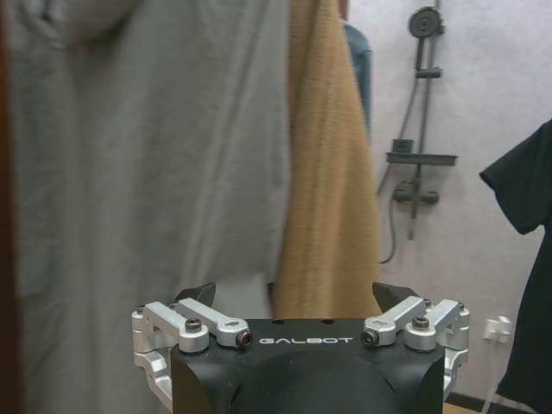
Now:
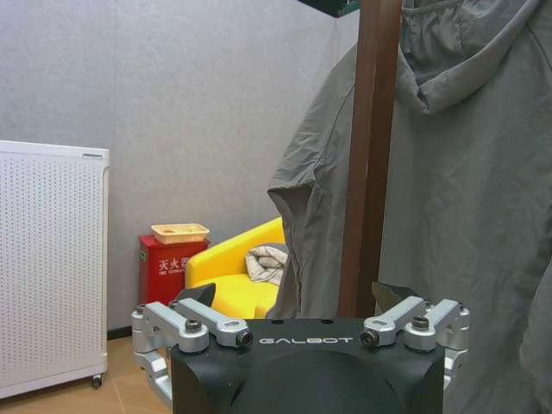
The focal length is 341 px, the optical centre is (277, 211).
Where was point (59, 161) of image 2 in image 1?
out of view
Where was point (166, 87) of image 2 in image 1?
out of view
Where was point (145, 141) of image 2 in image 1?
out of view
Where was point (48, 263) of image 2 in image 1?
out of view
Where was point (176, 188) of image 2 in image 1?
out of view
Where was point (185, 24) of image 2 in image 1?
out of view
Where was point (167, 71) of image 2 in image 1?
out of view
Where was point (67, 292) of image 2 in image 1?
out of view
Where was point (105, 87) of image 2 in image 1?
out of view
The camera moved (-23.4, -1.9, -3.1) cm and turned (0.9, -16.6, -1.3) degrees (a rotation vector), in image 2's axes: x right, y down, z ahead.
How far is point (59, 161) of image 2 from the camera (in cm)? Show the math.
In image 1: out of view, so can't triangulate
Estimated depth ≈ 115.0 cm
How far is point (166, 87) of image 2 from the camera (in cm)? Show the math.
In image 1: out of view, so can't triangulate
Estimated depth ≈ 168.2 cm
